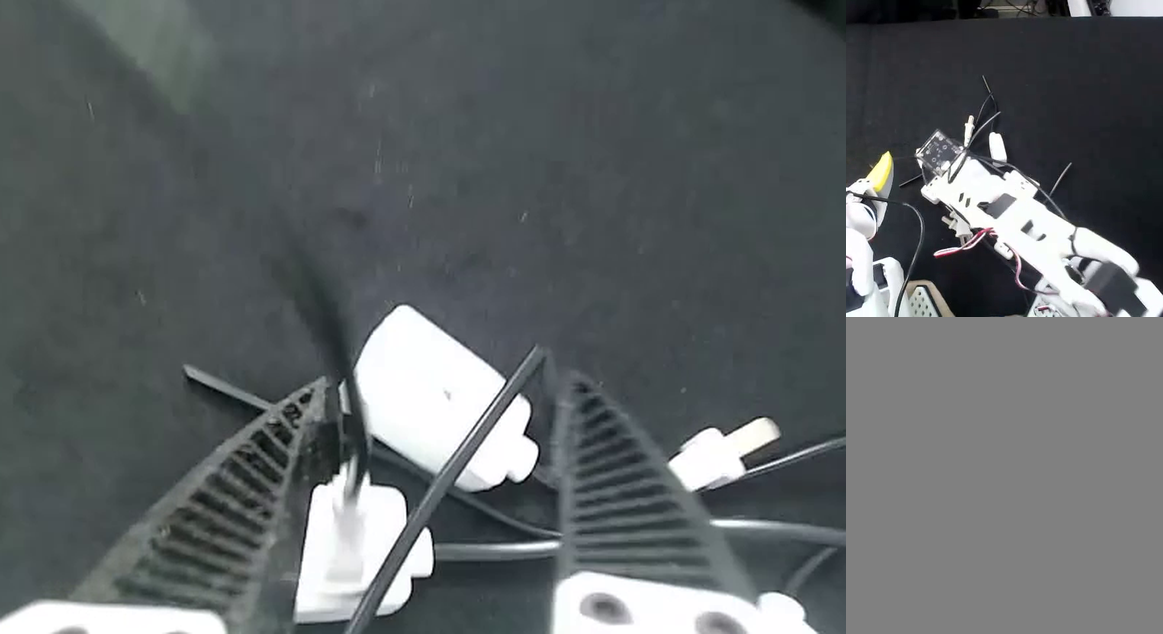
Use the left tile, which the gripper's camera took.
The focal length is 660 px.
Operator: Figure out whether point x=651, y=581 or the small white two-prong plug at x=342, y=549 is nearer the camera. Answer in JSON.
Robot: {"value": "point x=651, y=581"}
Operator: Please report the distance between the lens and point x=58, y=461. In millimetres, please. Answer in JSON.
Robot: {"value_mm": 174}
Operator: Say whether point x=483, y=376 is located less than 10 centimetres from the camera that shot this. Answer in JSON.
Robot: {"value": false}
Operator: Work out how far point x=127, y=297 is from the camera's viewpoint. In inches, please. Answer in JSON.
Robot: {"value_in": 7.9}
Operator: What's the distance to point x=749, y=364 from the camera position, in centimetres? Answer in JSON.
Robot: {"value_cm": 23.1}
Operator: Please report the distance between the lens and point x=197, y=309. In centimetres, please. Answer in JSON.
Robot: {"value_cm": 20.3}
